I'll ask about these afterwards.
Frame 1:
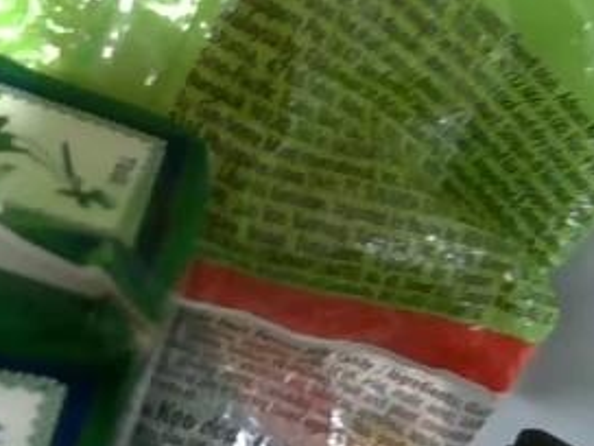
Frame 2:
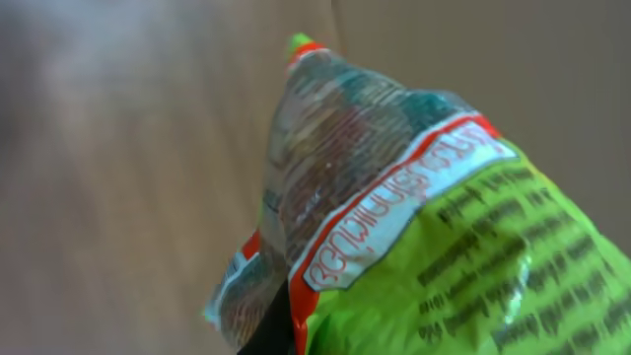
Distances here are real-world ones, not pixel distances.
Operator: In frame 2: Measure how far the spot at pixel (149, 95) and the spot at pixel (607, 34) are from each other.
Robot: Straight line: 0.430 metres.
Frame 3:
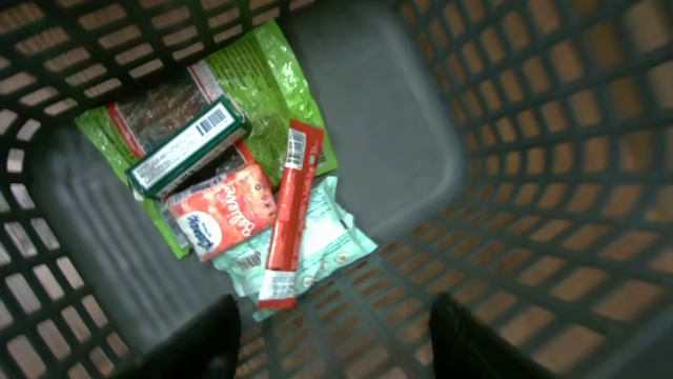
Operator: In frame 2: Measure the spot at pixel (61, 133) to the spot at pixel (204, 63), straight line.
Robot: Looks like 0.161 metres.
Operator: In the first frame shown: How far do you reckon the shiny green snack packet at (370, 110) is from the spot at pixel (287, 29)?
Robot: Around 0.013 metres, point to point.
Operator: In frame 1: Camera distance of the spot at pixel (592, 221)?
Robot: It's about 0.094 metres away.
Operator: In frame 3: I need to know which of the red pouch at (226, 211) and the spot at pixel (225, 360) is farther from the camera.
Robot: the red pouch at (226, 211)
